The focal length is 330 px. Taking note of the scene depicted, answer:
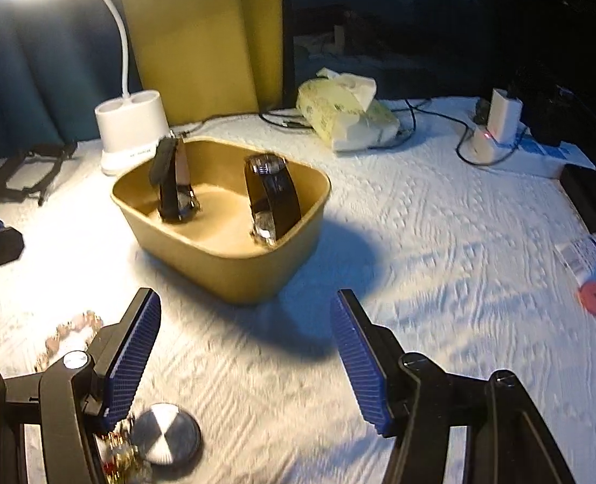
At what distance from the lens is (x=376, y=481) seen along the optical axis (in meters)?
0.13

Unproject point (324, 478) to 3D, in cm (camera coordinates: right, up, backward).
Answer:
(1.8, -12.1, -13.7)

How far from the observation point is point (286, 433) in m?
0.16

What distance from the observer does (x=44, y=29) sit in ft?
0.94

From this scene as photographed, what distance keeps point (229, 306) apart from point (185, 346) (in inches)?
1.65

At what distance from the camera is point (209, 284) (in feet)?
0.71

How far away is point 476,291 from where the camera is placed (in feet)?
0.72

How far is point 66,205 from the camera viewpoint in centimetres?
30.4

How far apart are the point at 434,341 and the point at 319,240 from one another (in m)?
0.12

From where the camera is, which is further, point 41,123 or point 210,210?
point 41,123

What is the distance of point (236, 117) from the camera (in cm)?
46.6

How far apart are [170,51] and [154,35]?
0.03 m

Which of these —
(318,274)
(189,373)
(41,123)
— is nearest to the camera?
(189,373)

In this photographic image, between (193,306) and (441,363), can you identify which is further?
(193,306)

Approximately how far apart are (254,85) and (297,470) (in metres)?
0.46

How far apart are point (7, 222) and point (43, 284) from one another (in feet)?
0.47

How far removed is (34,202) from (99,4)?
0.951 feet

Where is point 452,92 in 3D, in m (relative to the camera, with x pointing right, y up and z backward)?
(0.299, 0.265, -0.523)

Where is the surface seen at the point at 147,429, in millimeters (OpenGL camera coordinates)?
(-76, -104, -145)

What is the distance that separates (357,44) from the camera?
1.431ft

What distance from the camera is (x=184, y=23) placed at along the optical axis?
1.117ft

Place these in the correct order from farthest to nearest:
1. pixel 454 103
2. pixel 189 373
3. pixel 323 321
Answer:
pixel 454 103 > pixel 323 321 > pixel 189 373

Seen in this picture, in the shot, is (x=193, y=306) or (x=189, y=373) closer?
(x=189, y=373)
